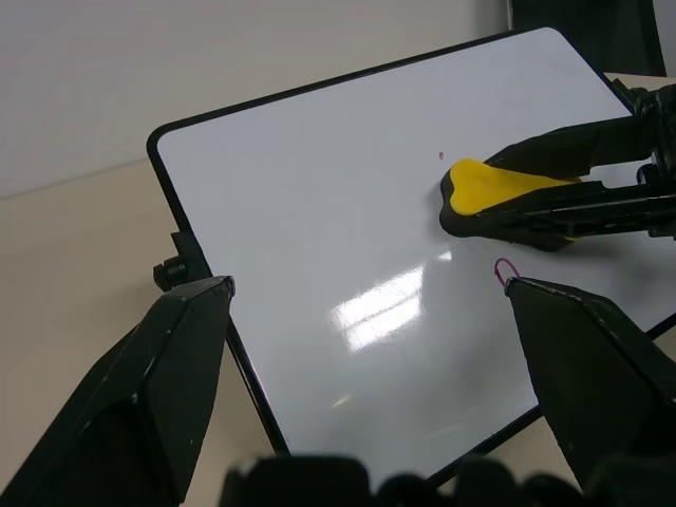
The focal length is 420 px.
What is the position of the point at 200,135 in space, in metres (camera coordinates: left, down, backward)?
(0.072, -0.061, -0.211)

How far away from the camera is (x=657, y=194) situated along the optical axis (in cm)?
16.8

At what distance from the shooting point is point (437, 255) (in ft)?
0.680

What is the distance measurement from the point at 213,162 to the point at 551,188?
162mm

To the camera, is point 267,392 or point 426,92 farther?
point 426,92

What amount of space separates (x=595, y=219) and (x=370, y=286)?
0.334ft

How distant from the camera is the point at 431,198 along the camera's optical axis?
0.725ft

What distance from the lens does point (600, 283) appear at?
0.211 meters

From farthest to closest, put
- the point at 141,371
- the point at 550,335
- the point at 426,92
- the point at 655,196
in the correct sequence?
the point at 426,92, the point at 655,196, the point at 550,335, the point at 141,371

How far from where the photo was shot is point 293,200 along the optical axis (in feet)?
0.686

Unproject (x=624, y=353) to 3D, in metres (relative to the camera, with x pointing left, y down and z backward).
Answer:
(-0.045, 0.016, -0.066)

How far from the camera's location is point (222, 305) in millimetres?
97

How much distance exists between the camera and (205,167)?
0.206 m

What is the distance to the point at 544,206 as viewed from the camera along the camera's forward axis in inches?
7.26

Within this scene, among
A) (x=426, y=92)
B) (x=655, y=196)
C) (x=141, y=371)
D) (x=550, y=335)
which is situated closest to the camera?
(x=141, y=371)

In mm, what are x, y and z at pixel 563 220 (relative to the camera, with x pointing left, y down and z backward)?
(-98, -15, -181)

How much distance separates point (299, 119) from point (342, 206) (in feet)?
0.190

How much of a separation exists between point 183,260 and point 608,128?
7.86 inches

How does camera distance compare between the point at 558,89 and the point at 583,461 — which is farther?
the point at 558,89

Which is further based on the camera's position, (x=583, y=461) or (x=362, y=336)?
(x=362, y=336)

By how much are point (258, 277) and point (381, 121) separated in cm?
11.7

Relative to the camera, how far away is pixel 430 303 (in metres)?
0.195

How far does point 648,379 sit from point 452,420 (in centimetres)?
12.2
